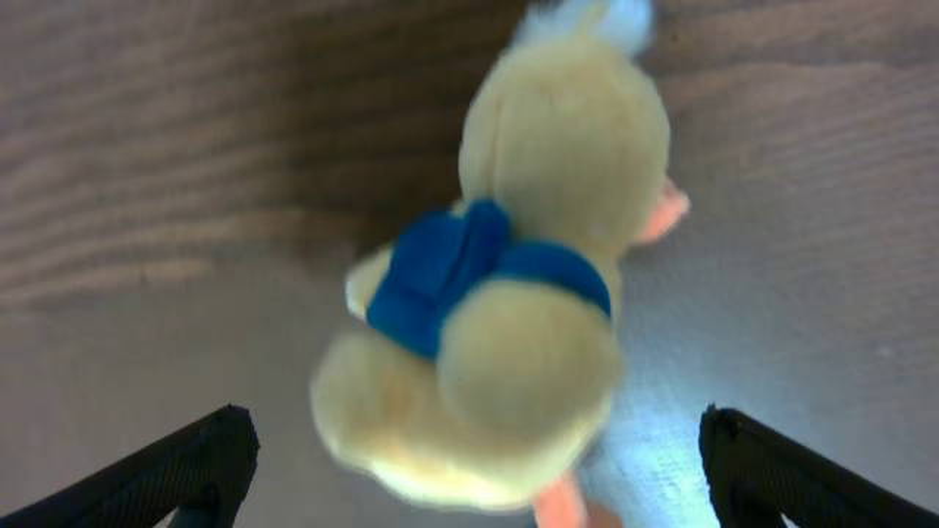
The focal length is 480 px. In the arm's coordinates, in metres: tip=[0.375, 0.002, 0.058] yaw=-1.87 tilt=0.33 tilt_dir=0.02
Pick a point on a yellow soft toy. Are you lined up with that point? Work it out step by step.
Yellow soft toy: at (461, 395)
Going straight down, the gripper lands at: (469, 431)
Error right in the image ≈ 0.000 m
Error up in the image ≈ 0.014 m
Image right, in the arm's axes = (cos(yaw), sin(yaw)) = (cos(-1.87), sin(-1.87)) = (-0.295, -0.956)
Image up, in the arm's axes = (-sin(yaw), cos(yaw)) = (0.956, -0.295)
Move = error right * image right + error up * image up = 0.000 * (-0.295, -0.956) + 0.014 * (0.956, -0.295) = (0.013, -0.004) m
Target = tip + move = (0.375, 0.002) + (0.013, -0.004) = (0.388, -0.002) m
Distance to move = sqrt(0.013^2 + (-0.004)^2) = 0.014 m
Lined up (within 0.02 m)? 0.014 < 0.02, so yes
